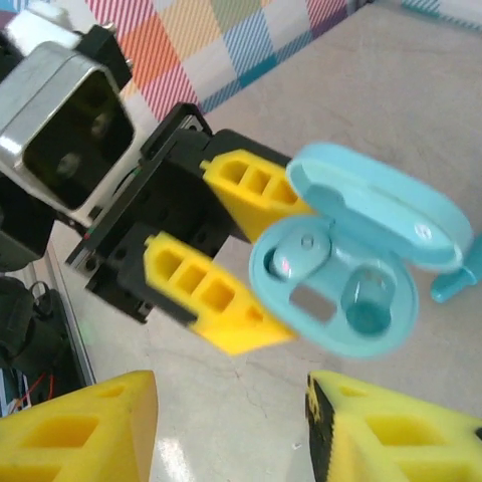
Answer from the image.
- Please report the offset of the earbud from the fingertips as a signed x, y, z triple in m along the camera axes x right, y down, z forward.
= [0.026, -0.032, 0.043]
